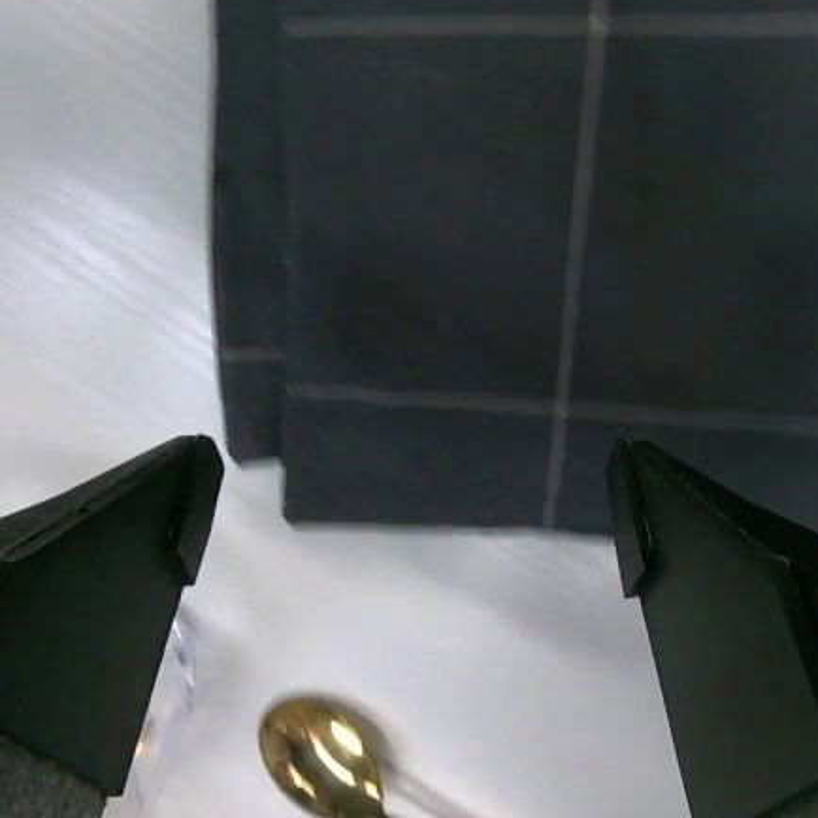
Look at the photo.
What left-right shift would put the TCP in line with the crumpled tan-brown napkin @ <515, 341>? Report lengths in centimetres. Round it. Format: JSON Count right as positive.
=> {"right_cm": null}
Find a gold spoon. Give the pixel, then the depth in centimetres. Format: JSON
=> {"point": [319, 751], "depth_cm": 24}
